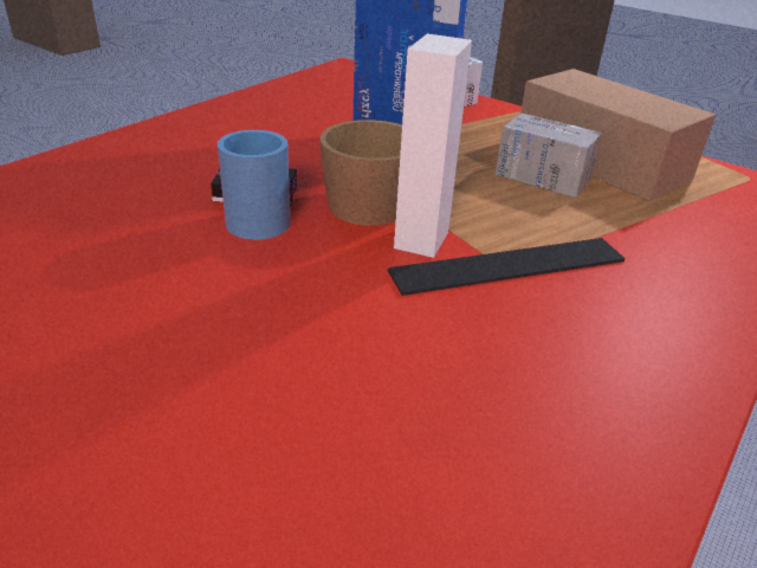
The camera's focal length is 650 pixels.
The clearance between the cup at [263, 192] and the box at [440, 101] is 8.8cm.
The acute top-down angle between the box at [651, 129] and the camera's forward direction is 42 degrees.
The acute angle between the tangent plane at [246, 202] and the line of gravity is 0 degrees.
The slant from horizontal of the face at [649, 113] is 0 degrees.
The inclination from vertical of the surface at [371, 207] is 8 degrees.
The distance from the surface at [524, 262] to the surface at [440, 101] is 13.9cm.
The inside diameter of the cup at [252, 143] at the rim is 4.3cm.
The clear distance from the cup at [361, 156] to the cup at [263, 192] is 2.9cm.
